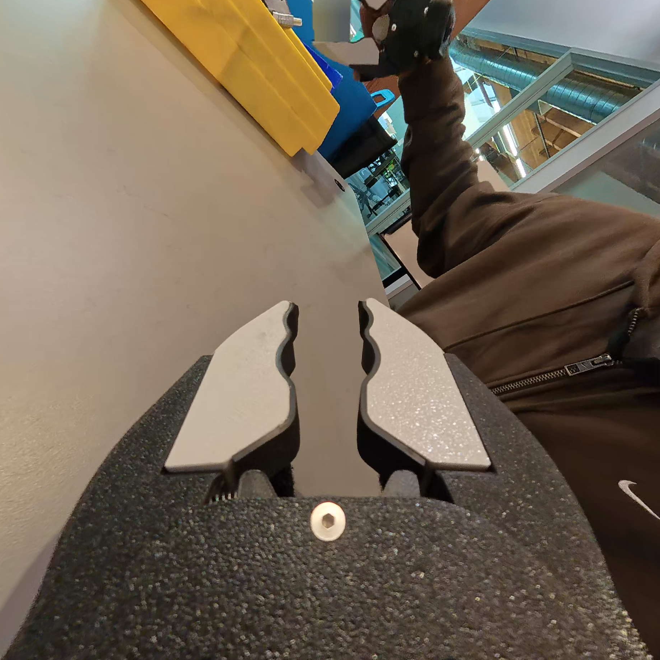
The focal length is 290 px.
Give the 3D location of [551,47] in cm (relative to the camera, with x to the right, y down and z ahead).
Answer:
(194.1, -248.1, 247.7)

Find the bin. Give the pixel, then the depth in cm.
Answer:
[246,55], 36.7 cm

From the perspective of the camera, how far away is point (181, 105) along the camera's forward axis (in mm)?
285

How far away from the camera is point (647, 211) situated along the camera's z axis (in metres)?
1.694

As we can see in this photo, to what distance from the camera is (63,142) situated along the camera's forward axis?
16.2 cm

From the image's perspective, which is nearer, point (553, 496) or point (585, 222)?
point (553, 496)

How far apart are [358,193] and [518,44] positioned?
7.868 feet

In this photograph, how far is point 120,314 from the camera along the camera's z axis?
0.137 m

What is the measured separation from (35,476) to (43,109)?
19.9cm

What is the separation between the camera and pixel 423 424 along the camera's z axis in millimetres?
71

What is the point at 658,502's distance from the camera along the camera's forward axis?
0.199m

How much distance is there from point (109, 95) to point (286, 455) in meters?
0.290

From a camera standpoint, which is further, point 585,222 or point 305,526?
point 585,222

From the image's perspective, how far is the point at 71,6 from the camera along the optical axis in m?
0.231

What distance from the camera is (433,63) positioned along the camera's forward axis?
14.74 inches

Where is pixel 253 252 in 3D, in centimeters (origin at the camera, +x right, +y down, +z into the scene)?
(-6.6, -6.7, 24.7)

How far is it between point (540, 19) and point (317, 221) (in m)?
4.119

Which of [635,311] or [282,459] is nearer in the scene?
[282,459]

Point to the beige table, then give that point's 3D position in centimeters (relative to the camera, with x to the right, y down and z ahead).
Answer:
[135,241], at (-11.1, -5.1, 16.4)
